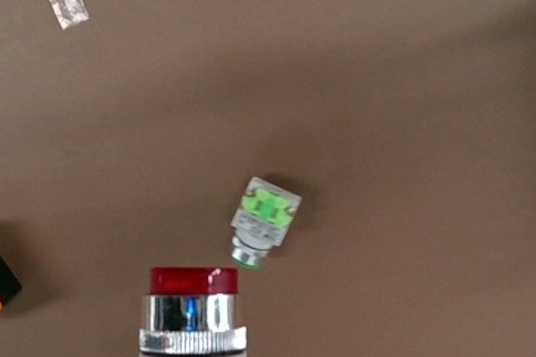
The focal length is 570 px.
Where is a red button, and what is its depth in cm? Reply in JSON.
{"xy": [169, 281], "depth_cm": 15.5}
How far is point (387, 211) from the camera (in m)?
0.410
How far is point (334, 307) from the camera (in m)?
0.450
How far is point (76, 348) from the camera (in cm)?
53.1
